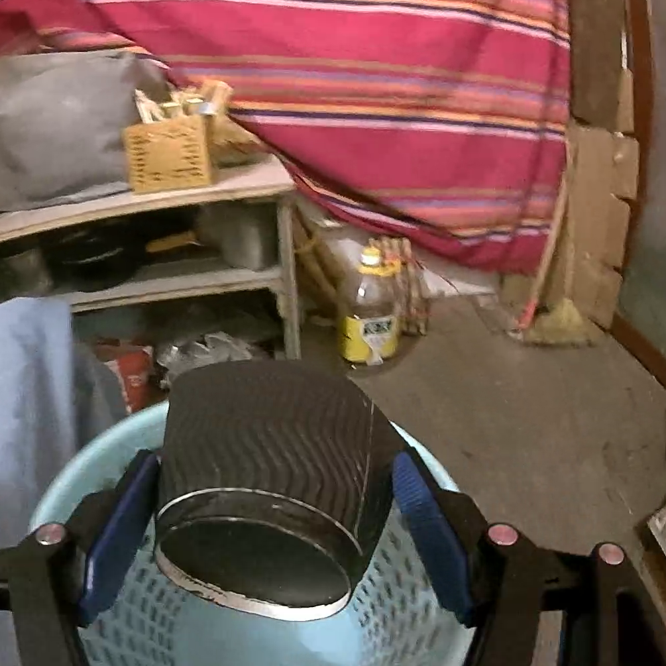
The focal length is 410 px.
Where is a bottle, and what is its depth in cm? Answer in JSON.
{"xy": [370, 311], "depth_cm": 100.8}
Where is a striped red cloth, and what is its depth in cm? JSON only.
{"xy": [392, 48], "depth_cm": 82.0}
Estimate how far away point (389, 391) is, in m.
1.033
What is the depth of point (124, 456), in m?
0.261
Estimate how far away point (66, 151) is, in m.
0.672
